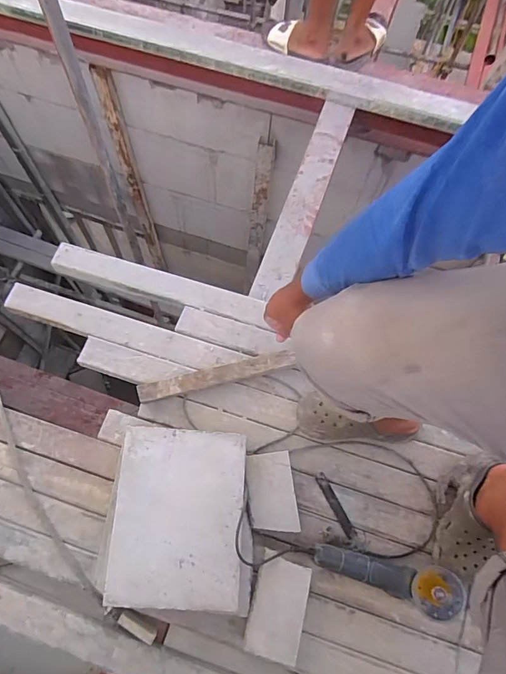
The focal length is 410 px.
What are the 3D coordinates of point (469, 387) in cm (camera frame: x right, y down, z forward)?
(25.8, 6.7, 50.8)

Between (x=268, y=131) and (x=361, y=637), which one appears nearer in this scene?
(x=361, y=637)

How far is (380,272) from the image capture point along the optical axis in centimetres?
57.3

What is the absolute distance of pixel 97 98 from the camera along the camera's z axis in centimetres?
192.1

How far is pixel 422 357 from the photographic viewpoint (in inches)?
20.28

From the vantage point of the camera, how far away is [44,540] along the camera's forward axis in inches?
33.54

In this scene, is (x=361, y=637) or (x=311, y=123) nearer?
(x=361, y=637)

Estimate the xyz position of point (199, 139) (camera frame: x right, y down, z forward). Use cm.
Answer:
(-27.4, -93.4, 209.4)

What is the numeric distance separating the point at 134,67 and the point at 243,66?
0.55 meters

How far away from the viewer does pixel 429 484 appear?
0.96 meters

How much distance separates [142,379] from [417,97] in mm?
1250

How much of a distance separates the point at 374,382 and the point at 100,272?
86.7 centimetres

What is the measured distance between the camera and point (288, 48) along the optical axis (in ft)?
5.16

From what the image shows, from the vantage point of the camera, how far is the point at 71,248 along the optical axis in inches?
45.78

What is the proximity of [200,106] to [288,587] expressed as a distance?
6.205 ft

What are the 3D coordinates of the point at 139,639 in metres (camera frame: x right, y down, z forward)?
(-0.240, 0.643, 0.775)

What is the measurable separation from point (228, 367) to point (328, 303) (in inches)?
18.54

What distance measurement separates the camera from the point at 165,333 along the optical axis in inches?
41.82

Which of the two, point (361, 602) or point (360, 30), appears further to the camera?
point (360, 30)

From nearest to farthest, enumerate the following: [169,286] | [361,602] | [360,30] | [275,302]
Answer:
1. [275,302]
2. [361,602]
3. [169,286]
4. [360,30]

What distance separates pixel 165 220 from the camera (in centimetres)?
274.2

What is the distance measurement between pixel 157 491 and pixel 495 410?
623mm

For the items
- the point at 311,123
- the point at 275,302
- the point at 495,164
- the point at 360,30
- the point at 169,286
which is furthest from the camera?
the point at 311,123
